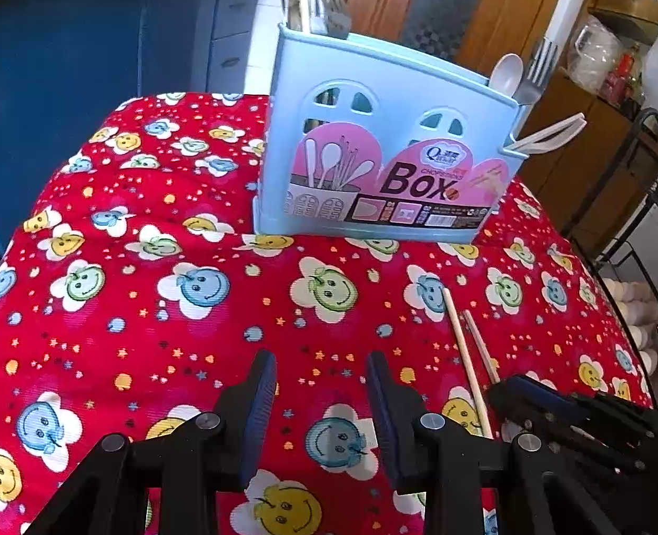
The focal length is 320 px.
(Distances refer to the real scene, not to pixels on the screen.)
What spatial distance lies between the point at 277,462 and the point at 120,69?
28.69 inches

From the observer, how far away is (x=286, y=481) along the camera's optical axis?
0.389 ft

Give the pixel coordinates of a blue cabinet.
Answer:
(67, 72)

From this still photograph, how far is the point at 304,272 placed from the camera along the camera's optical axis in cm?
18.9

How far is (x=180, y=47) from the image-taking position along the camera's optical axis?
0.651 m

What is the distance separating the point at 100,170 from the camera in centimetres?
23.2

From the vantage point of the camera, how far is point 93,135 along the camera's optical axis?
0.277 metres

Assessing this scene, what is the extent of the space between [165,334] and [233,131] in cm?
25.0

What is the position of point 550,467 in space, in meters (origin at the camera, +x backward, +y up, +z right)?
(-0.053, -0.047, 0.053)

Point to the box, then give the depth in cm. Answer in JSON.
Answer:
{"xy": [383, 161], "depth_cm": 18.1}

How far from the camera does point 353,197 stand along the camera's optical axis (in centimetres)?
20.0

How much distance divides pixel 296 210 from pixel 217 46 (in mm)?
1019

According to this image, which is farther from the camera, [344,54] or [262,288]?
[262,288]

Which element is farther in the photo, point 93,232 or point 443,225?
point 443,225

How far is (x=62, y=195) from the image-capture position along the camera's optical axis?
200 millimetres

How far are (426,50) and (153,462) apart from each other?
1.448m

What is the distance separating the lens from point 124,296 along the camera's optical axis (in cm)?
15.1

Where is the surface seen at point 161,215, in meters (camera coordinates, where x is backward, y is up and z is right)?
(-0.217, 0.039, -0.124)

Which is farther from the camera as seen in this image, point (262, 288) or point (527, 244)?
point (527, 244)
